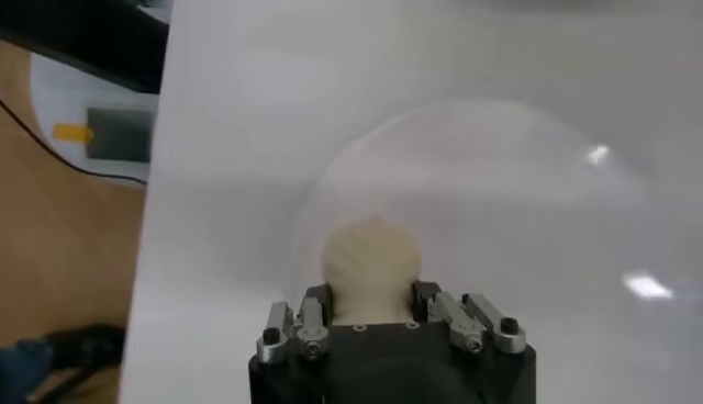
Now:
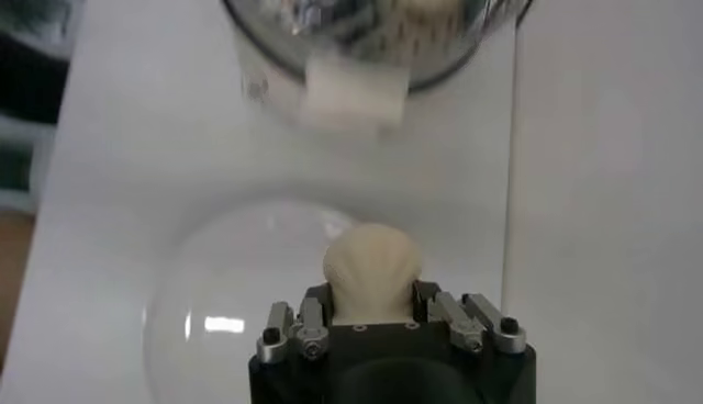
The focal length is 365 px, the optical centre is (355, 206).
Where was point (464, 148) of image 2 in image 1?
out of view
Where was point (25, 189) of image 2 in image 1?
[149, 160]
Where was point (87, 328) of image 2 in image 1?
[214, 286]
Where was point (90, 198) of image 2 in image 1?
[209, 121]
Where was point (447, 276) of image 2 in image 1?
out of view
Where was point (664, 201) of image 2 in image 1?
out of view
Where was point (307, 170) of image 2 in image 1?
[487, 66]
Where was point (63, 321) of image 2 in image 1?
[187, 275]
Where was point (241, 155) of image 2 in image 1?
[393, 51]
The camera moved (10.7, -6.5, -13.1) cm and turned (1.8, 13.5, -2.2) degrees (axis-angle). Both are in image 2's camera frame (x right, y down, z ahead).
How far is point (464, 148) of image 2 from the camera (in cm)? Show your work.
In image 1: out of view, so can't triangulate
Depth ≈ 54.4 cm
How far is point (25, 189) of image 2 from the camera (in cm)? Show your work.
In image 1: (149, 160)
Lens distortion: small
With the camera's turn undone = (149, 160) rotated by (-1.8, -13.5, 2.2) degrees = (19, 153)
Parallax in y = 153 - 189 = -36 px
Pixels from centre = 153 - 206 = -53 px
Depth = (focal length * move down - pixels from centre * move ahead) / parallax = (365 * (-6.5) - (-53) * (-13.1)) / (-36) = (-2372.5 - 694.3) / (-36) = -3066.8 / (-36) = 85.2 cm
